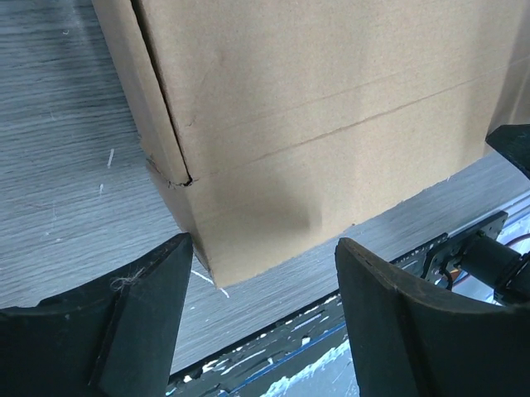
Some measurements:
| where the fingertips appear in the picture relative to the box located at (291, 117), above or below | below |
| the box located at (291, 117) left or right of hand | right |
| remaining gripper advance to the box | 24 millimeters |
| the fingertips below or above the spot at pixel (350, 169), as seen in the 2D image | below |
